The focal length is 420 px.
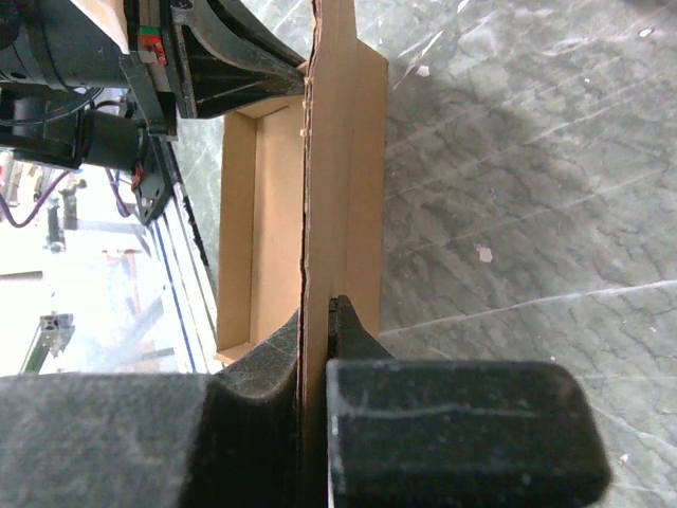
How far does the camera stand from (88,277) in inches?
26.82

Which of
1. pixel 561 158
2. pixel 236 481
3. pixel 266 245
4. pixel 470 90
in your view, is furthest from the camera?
pixel 266 245

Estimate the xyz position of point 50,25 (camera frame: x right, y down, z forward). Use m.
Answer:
(-0.132, -0.100, 0.183)

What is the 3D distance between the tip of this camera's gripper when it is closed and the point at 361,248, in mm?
86

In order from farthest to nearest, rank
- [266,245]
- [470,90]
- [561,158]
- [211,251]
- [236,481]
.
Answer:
[211,251] > [266,245] > [470,90] > [561,158] > [236,481]

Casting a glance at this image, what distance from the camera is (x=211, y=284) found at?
0.389m

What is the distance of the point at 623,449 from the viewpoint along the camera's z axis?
0.162 m

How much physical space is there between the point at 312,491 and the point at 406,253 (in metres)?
0.168

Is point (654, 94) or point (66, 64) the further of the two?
point (66, 64)

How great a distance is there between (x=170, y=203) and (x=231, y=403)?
456mm

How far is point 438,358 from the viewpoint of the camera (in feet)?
0.722

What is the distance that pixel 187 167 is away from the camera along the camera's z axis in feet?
1.426

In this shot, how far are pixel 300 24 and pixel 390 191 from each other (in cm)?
16.5

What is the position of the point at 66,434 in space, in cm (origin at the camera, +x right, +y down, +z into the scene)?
(-2.1, 1.4, 3.1)

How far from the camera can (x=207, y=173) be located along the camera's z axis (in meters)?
0.404

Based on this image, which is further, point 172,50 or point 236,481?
point 172,50

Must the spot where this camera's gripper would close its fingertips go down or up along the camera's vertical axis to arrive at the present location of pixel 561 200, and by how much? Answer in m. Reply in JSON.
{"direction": "up", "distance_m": 0.039}

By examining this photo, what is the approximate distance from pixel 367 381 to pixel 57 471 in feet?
0.076

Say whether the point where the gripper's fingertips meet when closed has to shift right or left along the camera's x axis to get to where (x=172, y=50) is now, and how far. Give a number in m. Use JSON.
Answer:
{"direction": "left", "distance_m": 0.072}

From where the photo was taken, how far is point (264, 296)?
305 millimetres

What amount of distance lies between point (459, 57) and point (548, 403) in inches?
8.92

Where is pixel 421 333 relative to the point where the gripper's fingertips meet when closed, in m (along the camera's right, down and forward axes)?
(0.044, 0.028, 0.078)

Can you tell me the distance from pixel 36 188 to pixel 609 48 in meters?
1.166

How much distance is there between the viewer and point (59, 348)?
2.510ft

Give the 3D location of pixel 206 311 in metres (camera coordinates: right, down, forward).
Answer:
(-0.131, 0.057, 0.390)

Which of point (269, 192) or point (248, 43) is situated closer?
point (248, 43)

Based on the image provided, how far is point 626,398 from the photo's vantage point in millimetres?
162
